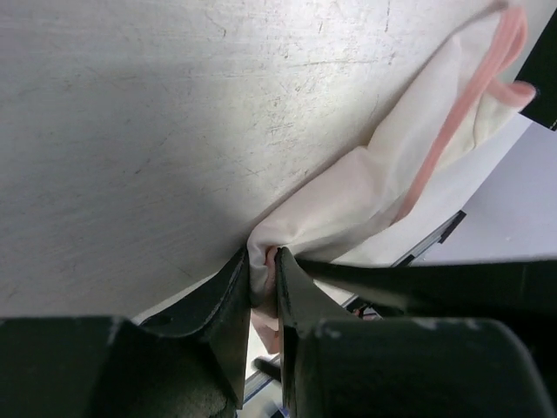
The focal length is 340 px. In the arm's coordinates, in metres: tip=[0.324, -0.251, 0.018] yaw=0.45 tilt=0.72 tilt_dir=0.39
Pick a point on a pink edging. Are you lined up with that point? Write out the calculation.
Pink edging: at (509, 39)
Where the gripper would land if it went straight down: (265, 252)
Error right in the image ≈ 0.156 m
Error up in the image ≈ 0.046 m
Image right, in the arm's axes = (cos(yaw), sin(yaw)) = (cos(0.45), sin(0.45)) = (0.900, 0.435)
Image up, in the arm's axes = (-sin(yaw), cos(yaw)) = (-0.435, 0.900)
Move = error right * image right + error up * image up = 0.156 * (0.900, 0.435) + 0.046 * (-0.435, 0.900) = (0.120, 0.109) m
Target = tip + move = (0.324, -0.251) + (0.120, 0.109) = (0.444, -0.142) m
Length of the move = sqrt(0.120^2 + 0.109^2) = 0.162 m
Lined up (within 0.02 m)? 0.162 >= 0.02, so no
